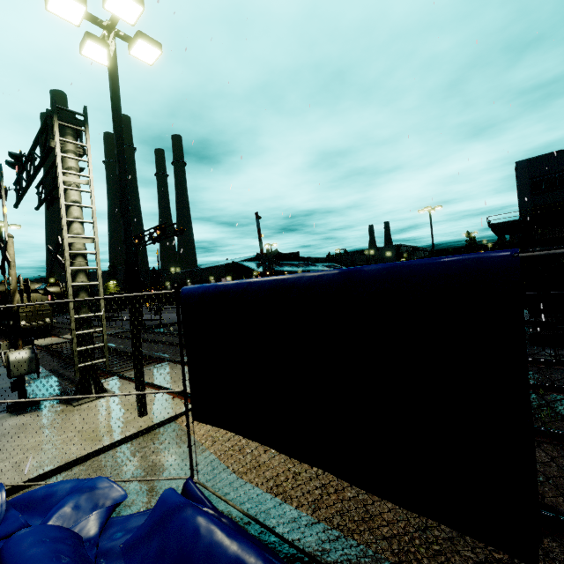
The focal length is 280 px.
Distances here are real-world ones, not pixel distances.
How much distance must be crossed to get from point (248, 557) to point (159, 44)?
36.0 ft

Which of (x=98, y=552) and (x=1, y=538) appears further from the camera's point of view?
(x=1, y=538)

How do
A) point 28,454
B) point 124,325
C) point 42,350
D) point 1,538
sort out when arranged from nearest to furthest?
1. point 1,538
2. point 28,454
3. point 42,350
4. point 124,325

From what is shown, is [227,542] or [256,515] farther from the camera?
[256,515]

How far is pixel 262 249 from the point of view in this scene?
17266 millimetres

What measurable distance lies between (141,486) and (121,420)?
8.96 ft

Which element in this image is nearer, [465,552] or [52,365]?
[465,552]

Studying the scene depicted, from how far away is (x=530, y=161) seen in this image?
108ft

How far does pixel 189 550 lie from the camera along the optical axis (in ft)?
9.96

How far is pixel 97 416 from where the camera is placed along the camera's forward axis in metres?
7.26

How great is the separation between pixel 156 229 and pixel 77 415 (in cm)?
1762

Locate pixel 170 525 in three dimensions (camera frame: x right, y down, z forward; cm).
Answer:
(-132, 289, 334)

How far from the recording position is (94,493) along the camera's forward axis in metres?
4.22

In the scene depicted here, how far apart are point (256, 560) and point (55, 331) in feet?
123

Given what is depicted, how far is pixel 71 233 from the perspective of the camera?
8.56 meters

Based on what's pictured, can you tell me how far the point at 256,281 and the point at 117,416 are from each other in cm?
648

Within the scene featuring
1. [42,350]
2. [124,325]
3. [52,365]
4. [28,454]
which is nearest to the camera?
[28,454]

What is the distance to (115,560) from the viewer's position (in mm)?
3314

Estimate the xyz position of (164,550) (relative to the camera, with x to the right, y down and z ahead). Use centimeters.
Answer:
(-132, 300, 315)

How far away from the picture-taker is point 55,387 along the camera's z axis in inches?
435

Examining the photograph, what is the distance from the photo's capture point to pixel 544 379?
7.07 metres

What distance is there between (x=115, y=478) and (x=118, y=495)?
2.53ft

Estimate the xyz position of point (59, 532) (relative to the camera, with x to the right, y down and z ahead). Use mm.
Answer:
(-2665, 3002, 3377)
